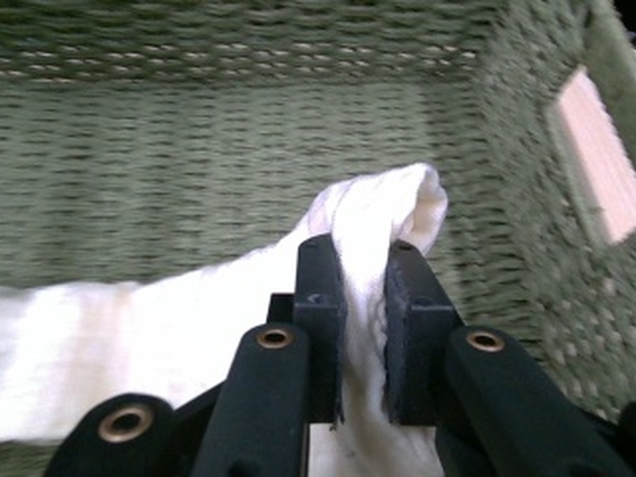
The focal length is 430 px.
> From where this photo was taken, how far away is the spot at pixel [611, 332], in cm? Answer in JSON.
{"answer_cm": 17.6}
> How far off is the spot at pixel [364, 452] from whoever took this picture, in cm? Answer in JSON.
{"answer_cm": 8.0}
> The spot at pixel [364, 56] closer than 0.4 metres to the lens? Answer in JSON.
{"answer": true}
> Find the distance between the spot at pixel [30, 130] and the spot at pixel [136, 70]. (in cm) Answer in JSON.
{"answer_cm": 7.7}
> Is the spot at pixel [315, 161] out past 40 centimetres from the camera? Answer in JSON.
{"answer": false}
